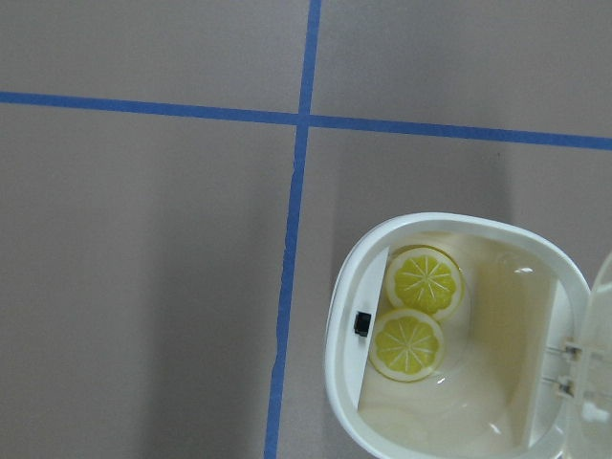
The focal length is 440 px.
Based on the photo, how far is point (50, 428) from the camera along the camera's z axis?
0.363m

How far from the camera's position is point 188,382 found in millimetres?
363

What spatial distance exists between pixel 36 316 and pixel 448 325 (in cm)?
34.0

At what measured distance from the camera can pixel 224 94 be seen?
38.0 cm

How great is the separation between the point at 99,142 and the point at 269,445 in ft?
0.954

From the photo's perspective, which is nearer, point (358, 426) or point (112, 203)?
point (358, 426)

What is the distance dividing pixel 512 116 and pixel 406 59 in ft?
0.329

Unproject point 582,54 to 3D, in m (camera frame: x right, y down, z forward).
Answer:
(0.234, -0.147, 0.373)

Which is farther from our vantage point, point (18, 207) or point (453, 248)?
point (18, 207)

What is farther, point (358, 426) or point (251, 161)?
point (251, 161)

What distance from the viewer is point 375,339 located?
0.345 m

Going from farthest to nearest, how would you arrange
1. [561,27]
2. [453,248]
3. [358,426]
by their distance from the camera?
1. [561,27]
2. [453,248]
3. [358,426]

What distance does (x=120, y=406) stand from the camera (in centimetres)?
36.3

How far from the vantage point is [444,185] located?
0.368 m

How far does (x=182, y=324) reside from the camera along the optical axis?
0.366 metres

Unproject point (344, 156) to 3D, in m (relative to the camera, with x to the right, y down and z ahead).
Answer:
(0.032, -0.060, 0.373)

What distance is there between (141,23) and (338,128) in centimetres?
19.7

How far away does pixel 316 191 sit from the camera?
14.61 inches

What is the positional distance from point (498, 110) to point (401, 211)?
119mm

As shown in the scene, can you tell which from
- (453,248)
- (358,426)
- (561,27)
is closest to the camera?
(358,426)

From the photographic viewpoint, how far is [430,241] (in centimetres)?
35.3

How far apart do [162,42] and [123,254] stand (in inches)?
7.35

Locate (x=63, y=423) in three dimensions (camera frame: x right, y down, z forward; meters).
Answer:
(-0.201, 0.161, 0.363)
